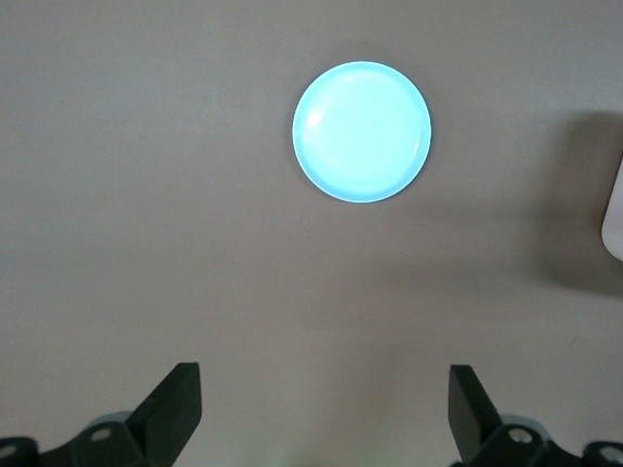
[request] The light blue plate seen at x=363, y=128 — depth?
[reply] Its depth is about 57.9 cm.
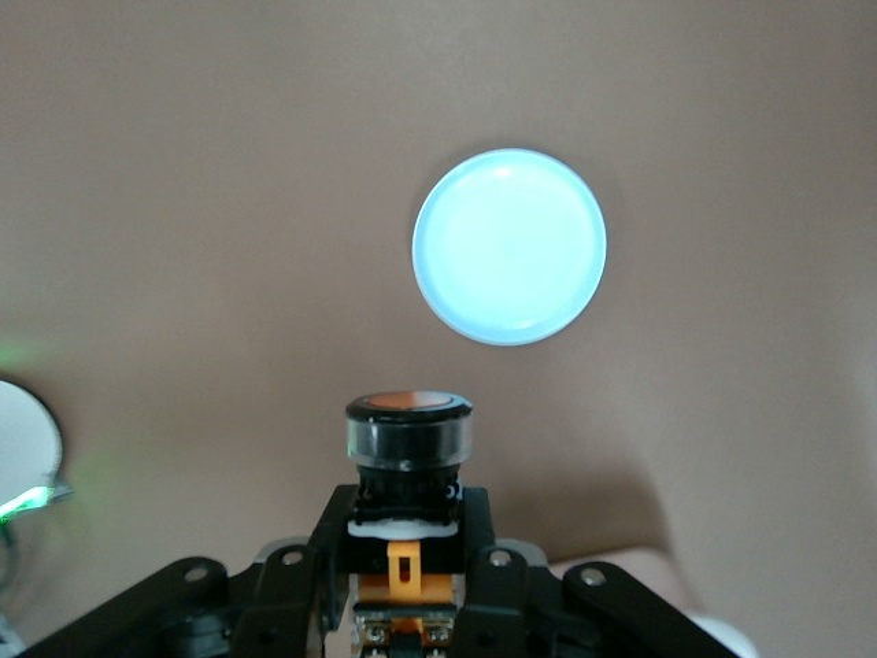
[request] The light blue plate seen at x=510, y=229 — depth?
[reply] Its depth is about 52.2 cm.
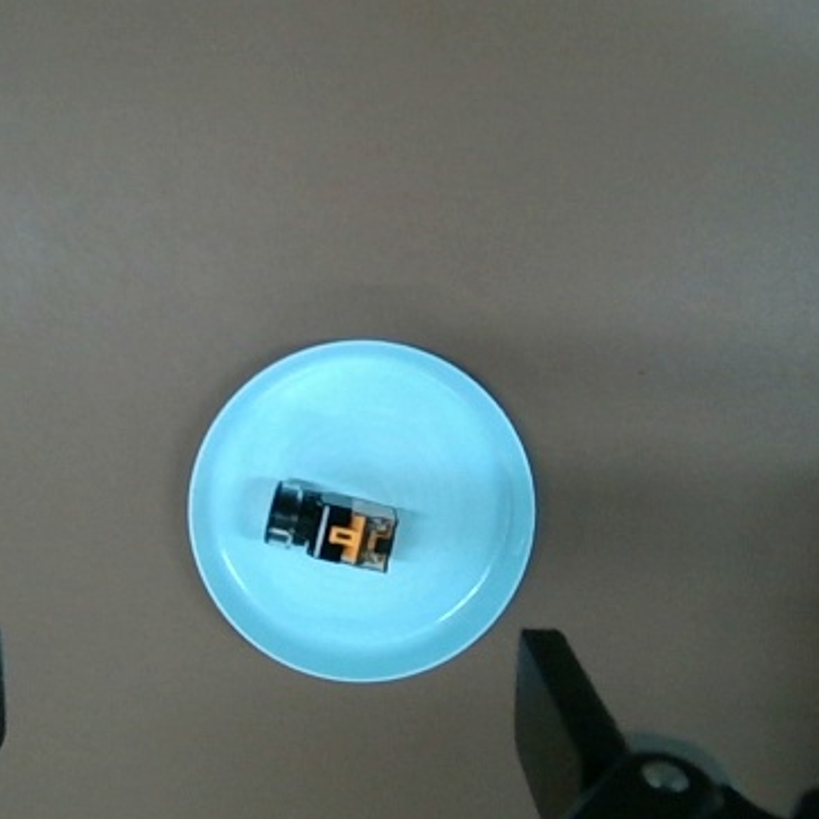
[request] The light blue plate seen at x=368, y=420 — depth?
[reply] Its depth is about 48.2 cm.
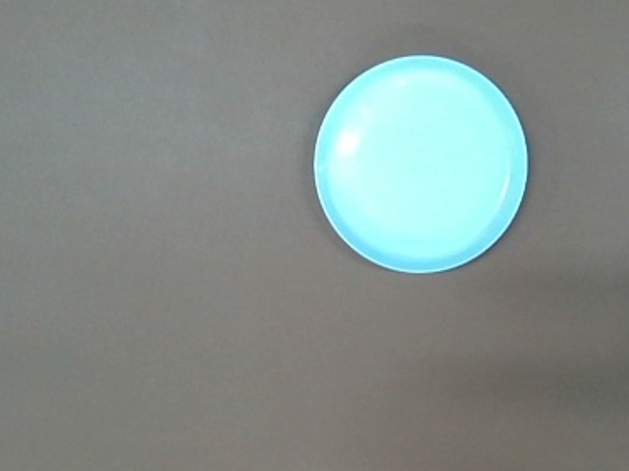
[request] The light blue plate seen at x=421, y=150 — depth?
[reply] Its depth is about 57.7 cm.
